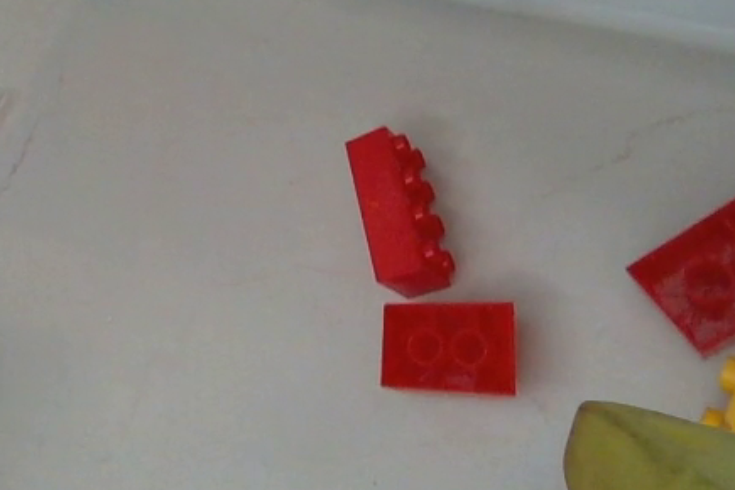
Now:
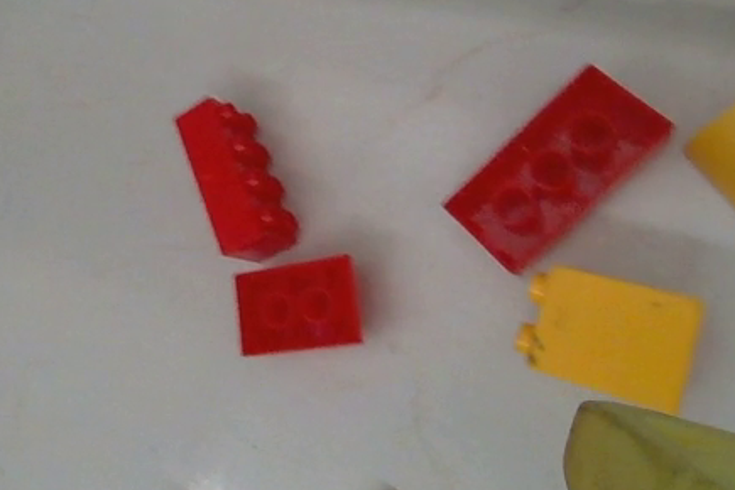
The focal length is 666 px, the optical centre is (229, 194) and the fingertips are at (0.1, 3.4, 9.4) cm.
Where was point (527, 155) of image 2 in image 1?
[731, 232]
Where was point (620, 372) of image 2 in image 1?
out of view
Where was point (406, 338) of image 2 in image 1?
[563, 401]
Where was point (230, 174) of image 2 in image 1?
[397, 205]
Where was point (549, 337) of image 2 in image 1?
out of view
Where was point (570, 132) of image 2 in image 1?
out of view
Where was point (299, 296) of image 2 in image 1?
[451, 337]
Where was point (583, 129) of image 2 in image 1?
out of view
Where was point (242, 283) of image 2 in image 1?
[391, 313]
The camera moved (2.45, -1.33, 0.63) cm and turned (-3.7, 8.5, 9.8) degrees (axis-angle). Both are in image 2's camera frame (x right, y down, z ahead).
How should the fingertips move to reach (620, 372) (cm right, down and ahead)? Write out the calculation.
Match in image 1: out of view, so can't triangulate
Estimated depth ≈ 18.0 cm
Right of the camera ≈ 10.7 cm
Down from the camera ≈ 4.9 cm
Offset = (right, down, depth) − fingertips = (10.7, 4.9, 18.0) − (0.1, 3.4, 9.4) = (10.6, 1.5, 8.6) cm
If I closed now, would that point be between the fingertips? no
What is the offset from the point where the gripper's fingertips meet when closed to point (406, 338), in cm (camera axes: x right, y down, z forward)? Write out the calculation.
Match in image 1: (563, 401)
Lens distortion: small
Without the rotation = (563, 401) rotated by (3.7, -8.5, -9.8) degrees = (468, 297)
Parallax in x = 468 − 406 = 62 px
Pixels from centre = 468 − 229 = 239 px
Depth = (focal length × move right − pixels from centre × move ahead) / parallax = (666 × 2.45 − 239 × 0.63) / 62 = (1631.7 − 150.57) / 62 = 1481.13 / 62 = 23.9 cm
Right of the camera = (x − centre x) × depth / focal length = (406 − 229) × 23.9 / 666 = 6.4 cm
Down from the camera = (y − centre y) × depth / focal length = (338 − 194) × 23.9 / 666 = 5.2 cm
Offset = (right, down, depth) − fingertips = (6.4, 5.2, 23.9) − (0.1, 3.4, 9.4) = (6.3, 1.8, 14.5) cm
If I closed now, would that point be between the fingertips? no
